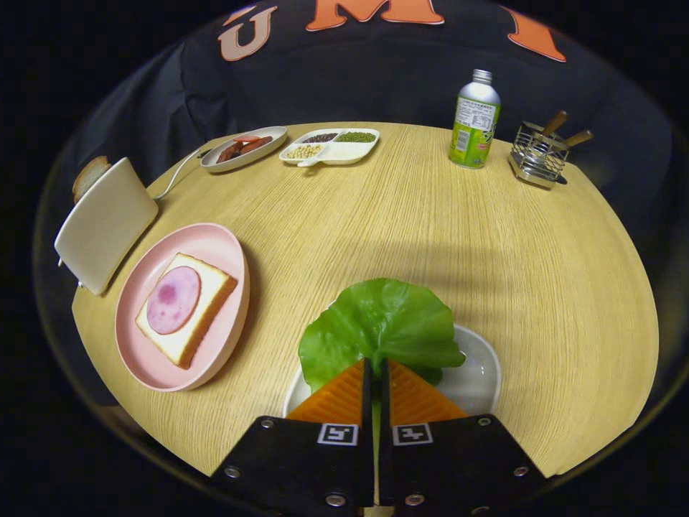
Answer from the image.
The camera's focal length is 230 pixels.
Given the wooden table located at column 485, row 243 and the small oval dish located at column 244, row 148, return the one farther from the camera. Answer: The small oval dish
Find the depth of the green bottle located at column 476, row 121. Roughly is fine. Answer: 23 cm
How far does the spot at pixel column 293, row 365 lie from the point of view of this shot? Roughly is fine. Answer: 16 cm
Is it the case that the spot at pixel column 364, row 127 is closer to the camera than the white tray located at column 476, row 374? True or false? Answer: False
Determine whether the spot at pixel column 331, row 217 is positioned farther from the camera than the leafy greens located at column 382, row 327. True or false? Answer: True
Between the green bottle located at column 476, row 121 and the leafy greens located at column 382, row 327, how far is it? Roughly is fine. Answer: 32 cm
